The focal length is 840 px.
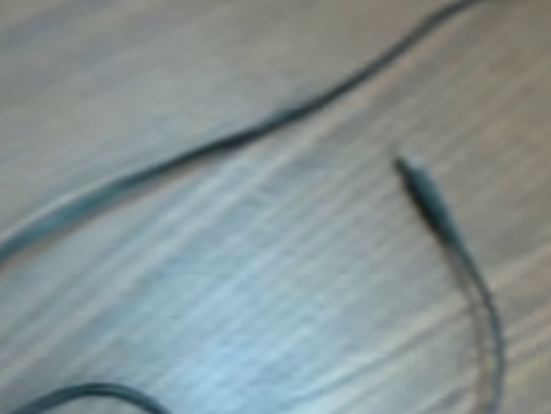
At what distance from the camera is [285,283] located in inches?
15.00

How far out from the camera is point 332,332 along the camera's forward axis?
14.84 inches

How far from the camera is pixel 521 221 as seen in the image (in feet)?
1.33

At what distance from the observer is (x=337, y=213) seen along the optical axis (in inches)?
15.52

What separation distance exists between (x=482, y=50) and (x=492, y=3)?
0.094 feet

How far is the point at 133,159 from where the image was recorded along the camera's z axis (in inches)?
15.31

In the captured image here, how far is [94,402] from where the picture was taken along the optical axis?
35.5 centimetres

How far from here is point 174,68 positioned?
40.5 cm

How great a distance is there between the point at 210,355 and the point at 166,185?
0.263ft

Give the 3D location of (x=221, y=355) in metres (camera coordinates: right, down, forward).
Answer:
(-0.023, 0.065, 0.367)

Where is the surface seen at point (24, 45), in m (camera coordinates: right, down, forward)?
(-0.115, -0.074, 0.399)

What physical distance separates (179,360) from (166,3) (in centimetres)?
17.2

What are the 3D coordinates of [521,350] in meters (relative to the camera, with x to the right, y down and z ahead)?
(0.116, 0.068, 0.386)

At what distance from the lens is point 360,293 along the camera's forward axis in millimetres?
384

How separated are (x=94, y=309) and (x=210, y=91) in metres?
0.12

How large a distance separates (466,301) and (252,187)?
0.373 feet

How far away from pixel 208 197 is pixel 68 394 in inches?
4.15

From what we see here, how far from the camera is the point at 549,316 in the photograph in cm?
39.3
